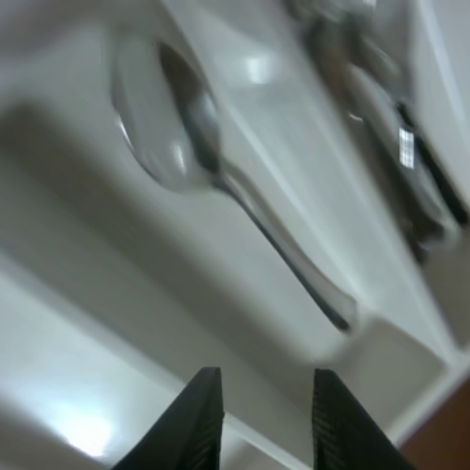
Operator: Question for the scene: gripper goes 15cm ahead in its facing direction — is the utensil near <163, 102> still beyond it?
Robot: No.
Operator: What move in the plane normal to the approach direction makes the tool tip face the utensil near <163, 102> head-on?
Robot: 3.8cm left, 5.0cm up.
